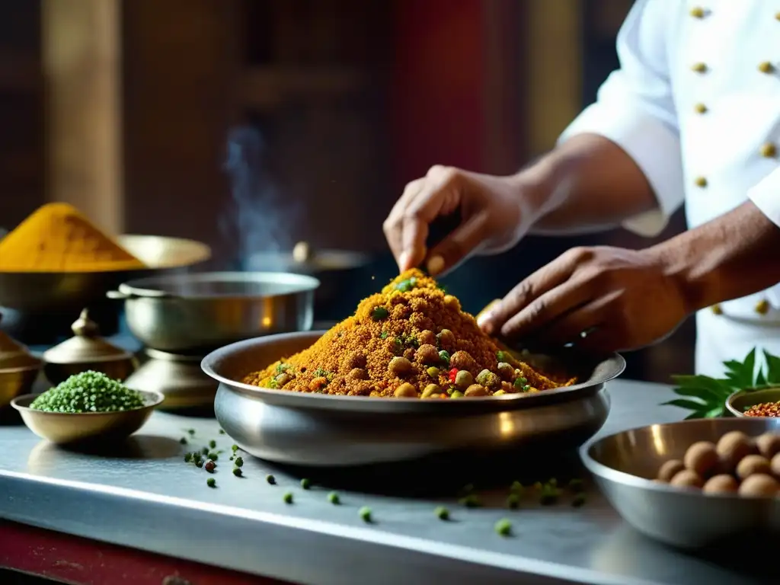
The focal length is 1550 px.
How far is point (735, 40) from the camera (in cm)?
170.4
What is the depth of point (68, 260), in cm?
186.8
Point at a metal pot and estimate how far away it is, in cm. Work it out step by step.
Location: (215, 308)
Edges: (126, 314), (314, 300)
Size in pixels = √((314 - 126)² + (314 - 300)²) = 189 px
True size ≈ 19.2 cm
Depth = focal length × true size / size in pixels = 1550 × 19.2 / 189 = 157.5 cm
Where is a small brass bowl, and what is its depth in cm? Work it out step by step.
Location: (86, 420)
Edges: (25, 423), (148, 417)
Size in pixels = √((148 - 25)² + (423 - 417)²) = 123 px
True size ≈ 11.2 cm
Depth = focal length × true size / size in pixels = 1550 × 11.2 / 123 = 141.1 cm
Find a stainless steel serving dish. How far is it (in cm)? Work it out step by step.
Location: (392, 419)
Edges: (215, 407), (605, 419)
Size in pixels = √((605 - 215)² + (419 - 407)²) = 390 px
True size ≈ 31.6 cm
Depth = focal length × true size / size in pixels = 1550 × 31.6 / 390 = 125.6 cm
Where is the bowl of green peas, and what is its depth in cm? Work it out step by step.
Location: (87, 410)
Edges: (20, 413), (164, 399)
Size in pixels = √((164 - 20)² + (413 - 399)²) = 145 px
True size ≈ 13.2 cm
Depth = focal length × true size / size in pixels = 1550 × 13.2 / 145 = 141.1 cm
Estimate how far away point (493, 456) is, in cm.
125.3
